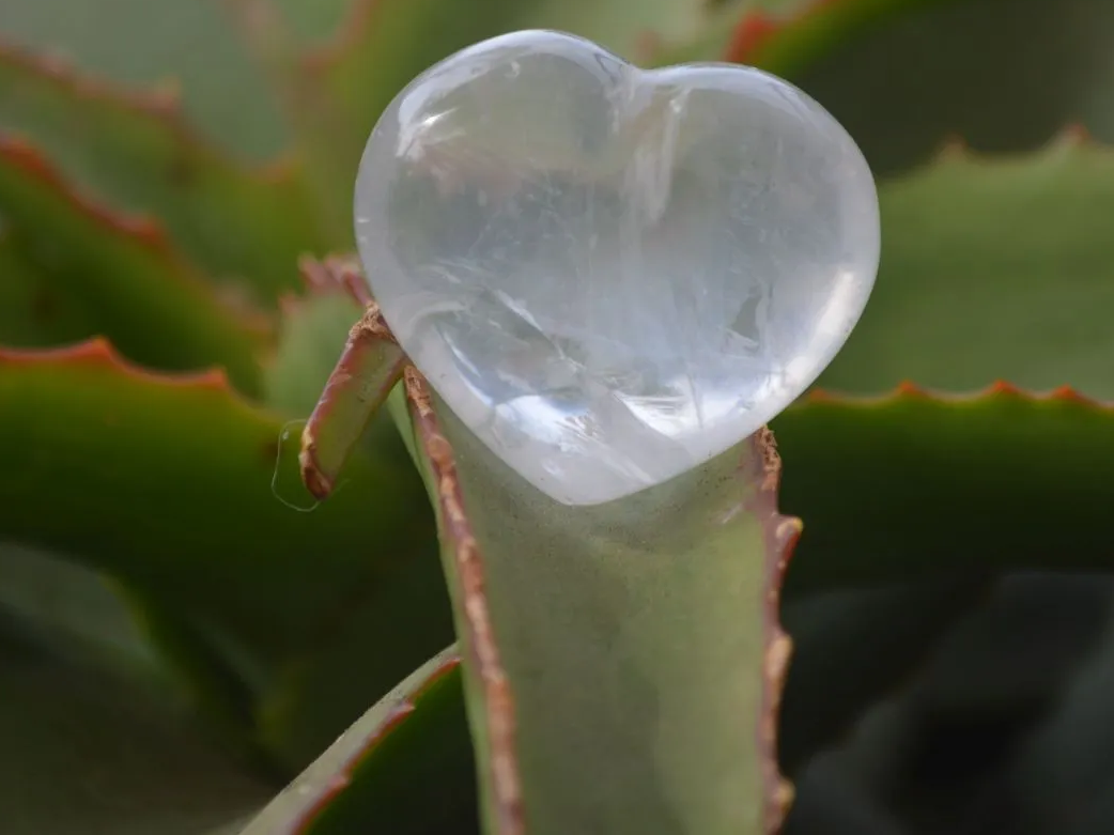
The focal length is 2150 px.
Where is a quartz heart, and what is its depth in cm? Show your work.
Pixel: (614, 254)
Edge pixels: (356, 211), (868, 294)
Size in pixels = √((868 − 356)² + (294 − 211)²) = 519 px
Physical size ≈ 5.4 cm
Distance = focal length × physical size / size in pixels = 2150 × 5.4 / 519 = 22.4 cm
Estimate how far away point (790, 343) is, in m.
0.225
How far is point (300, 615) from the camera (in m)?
0.292
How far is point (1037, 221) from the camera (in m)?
0.318
